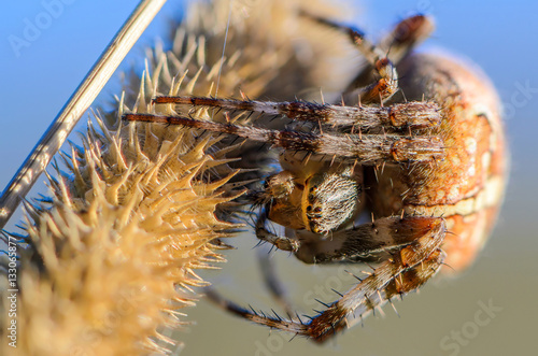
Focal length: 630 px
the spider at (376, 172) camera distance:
2.9 cm
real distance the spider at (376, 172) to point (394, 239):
0.3 cm
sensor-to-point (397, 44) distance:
3.3 cm
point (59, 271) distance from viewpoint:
2.1 cm
